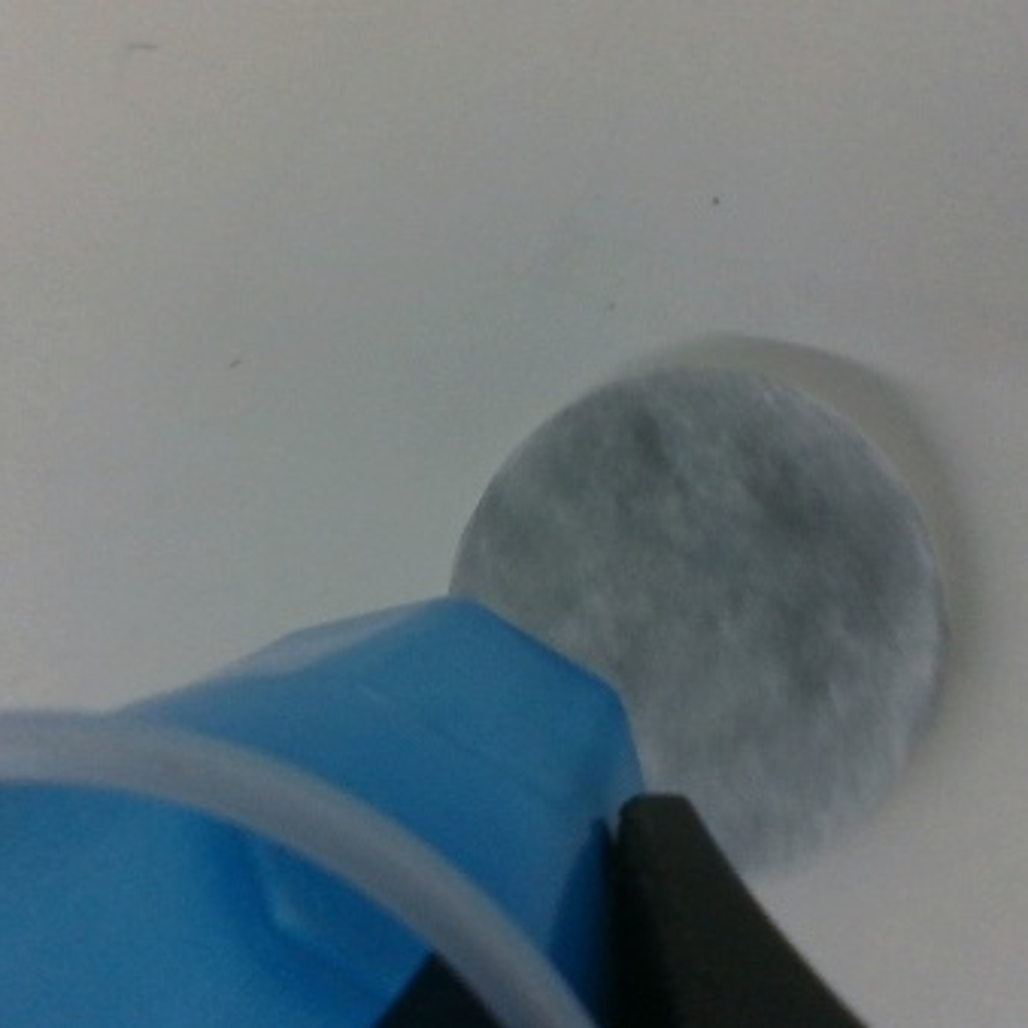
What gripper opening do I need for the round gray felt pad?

6.2 cm

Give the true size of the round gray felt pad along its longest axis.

8.7 cm

